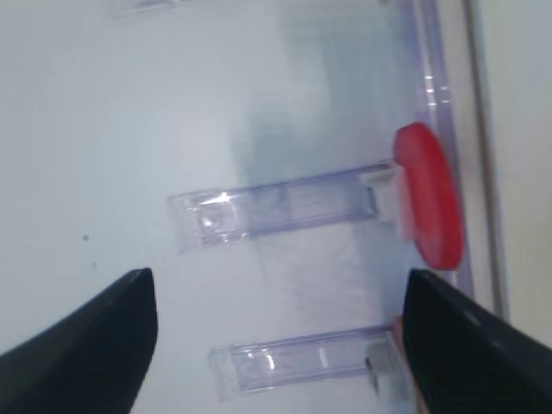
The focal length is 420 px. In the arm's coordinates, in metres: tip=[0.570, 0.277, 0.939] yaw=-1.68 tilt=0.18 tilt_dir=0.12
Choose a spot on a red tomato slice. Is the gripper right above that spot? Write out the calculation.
Red tomato slice: at (429, 208)
Going straight down, the gripper lands at: (286, 182)
Offset right in the picture ≈ 0.071 m
Offset up in the picture ≈ 0.000 m
Picture right, in the arm's axes = (cos(yaw), sin(yaw)) = (cos(-1.68), sin(-1.68)) = (-0.109, -0.994)
Picture up, in the arm's axes = (-sin(yaw), cos(yaw)) = (0.994, -0.109)
Move = offset right · picture right + offset up · picture up = 0.071 · (-0.109, -0.994) + 0.000 · (0.994, -0.109) = (-0.008, -0.071) m
Target = tip + move = (0.570, 0.277) + (-0.008, -0.071) = (0.562, 0.206) m
Distance to move = √((-0.008)² + (-0.071)²) = 0.071 m
Lined up (within 0.02 m)? 0.071 ≥ 0.02, so no
